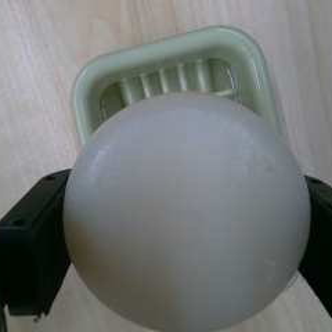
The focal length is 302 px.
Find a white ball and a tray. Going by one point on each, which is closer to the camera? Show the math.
White ball: at (187, 210), depth ≈ 7.0 cm
Tray: at (93, 86), depth ≈ 12.8 cm
Comparison: 7.0 < 12.8
Closer to the camera: white ball
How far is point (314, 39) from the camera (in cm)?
15.1
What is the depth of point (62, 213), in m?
0.08
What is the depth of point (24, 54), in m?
0.16
